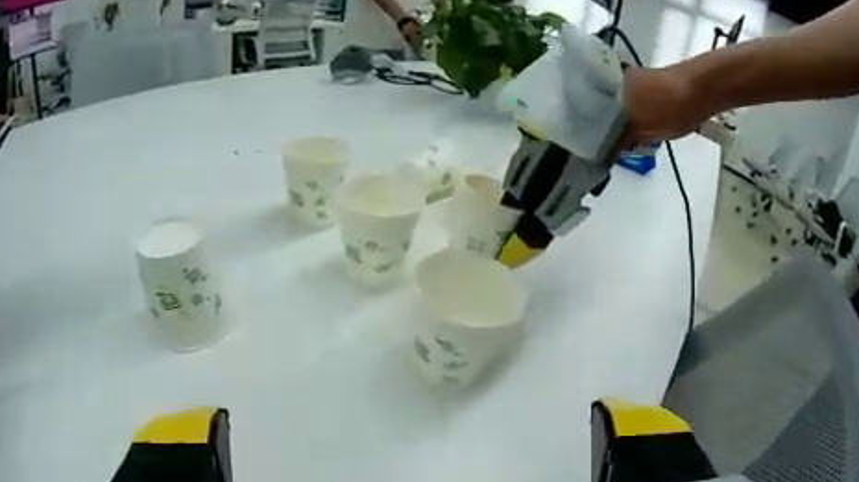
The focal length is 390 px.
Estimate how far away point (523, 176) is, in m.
0.31
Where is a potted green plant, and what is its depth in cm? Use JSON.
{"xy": [486, 43], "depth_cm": 73.6}
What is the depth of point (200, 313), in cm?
25.2
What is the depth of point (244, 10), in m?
3.01
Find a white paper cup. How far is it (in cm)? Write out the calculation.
Position in the image: (314, 159)
Opposite edges: (315, 137), (315, 226)
Size in pixels = 226 - 137 = 89 px
Real size: about 9.7 cm
Depth = focal length * real size / size in pixels = 390 * 9.7 / 89 = 42.5 cm
